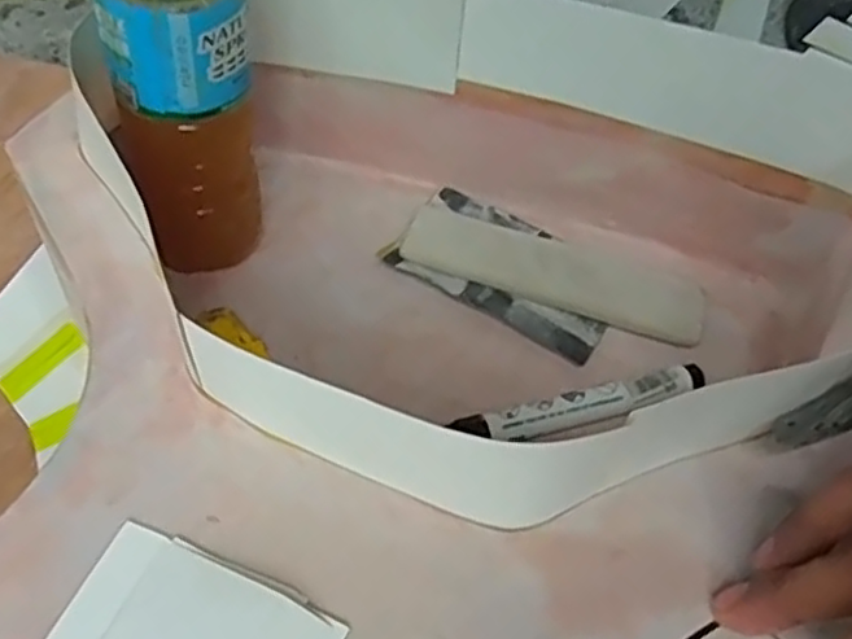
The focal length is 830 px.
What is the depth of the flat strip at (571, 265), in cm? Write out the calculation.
Endpoints: (406, 226), (703, 316)
Physical size ≈ 15.8 cm
Apparent size = √((703 − 406)² + (316 − 226)²) = 310 px
Distance from the camera = focal length × physical size ÷ apparent size = 830 × 15.8 ÷ 310 = 42.3 cm
